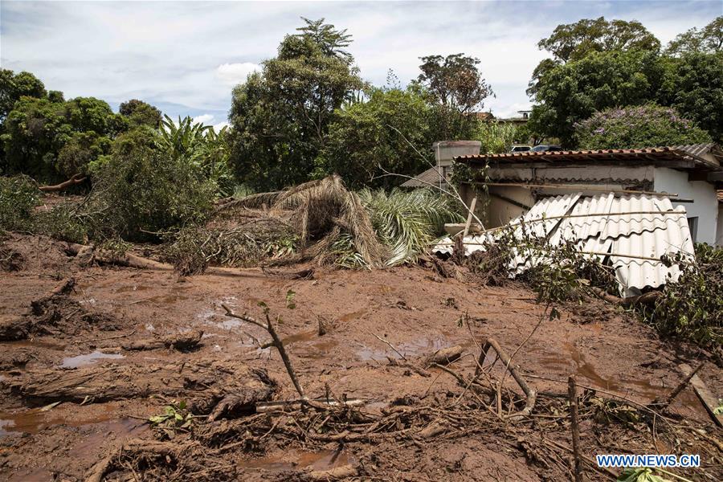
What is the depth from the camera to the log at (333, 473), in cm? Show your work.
Edge pixels: (310, 478), (357, 470)
Real size across the view: about 32.5 cm
Size in pixels = sqrt((357 - 310)^2 + (478 - 470)^2) = 48 px
Focal length: about 480 px
Distance from the camera = focal length * real size / size in pixels = 480 * 32.5 / 48 = 325.0 cm
